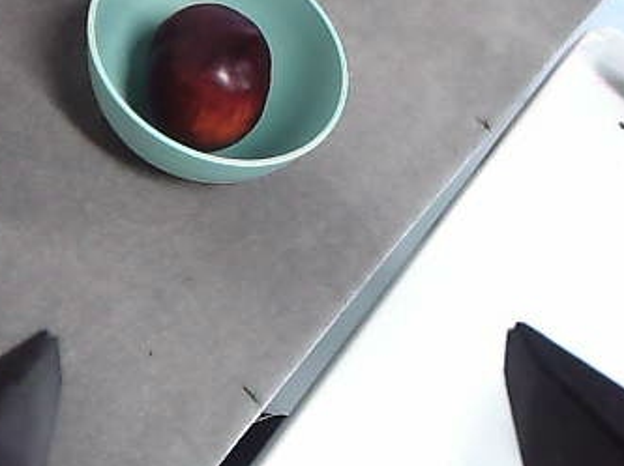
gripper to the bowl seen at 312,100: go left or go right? right
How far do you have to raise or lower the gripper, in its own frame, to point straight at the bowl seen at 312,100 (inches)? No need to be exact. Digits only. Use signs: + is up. -2
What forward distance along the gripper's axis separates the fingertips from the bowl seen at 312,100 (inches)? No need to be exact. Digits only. 11
